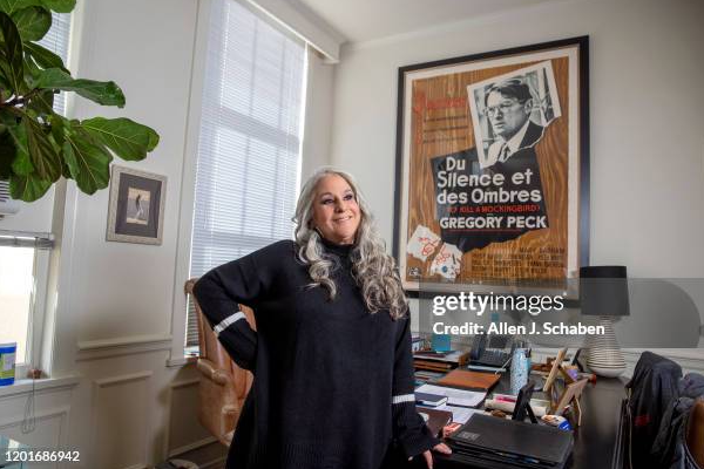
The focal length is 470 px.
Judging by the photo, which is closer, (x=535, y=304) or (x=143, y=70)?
(x=143, y=70)

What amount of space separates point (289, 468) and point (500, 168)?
281cm

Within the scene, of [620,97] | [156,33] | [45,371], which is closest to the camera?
[45,371]

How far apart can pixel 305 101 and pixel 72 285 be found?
2.45 m

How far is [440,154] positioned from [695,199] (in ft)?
5.69

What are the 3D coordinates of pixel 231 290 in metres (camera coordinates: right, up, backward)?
(-0.37, -0.17, -1.44)

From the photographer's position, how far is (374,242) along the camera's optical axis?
5.22ft

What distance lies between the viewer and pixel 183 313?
289 centimetres

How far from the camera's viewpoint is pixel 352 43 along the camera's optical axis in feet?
14.1

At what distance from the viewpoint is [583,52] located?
3309 mm

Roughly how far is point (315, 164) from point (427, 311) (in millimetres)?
1604

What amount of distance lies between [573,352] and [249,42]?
323 cm

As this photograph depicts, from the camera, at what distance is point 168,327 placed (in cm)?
280

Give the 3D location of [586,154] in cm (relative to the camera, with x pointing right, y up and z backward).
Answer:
(164, 56, -325)

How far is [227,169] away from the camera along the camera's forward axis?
10.8ft

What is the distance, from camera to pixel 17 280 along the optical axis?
7.30ft

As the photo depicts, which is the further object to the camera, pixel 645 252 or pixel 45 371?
pixel 645 252

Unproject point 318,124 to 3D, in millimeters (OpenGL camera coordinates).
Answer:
(-302, 991, -4206)

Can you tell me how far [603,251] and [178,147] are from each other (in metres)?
2.88

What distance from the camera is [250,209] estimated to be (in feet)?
11.5

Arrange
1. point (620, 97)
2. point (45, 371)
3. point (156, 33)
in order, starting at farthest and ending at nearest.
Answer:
point (620, 97)
point (156, 33)
point (45, 371)

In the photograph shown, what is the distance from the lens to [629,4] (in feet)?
10.6
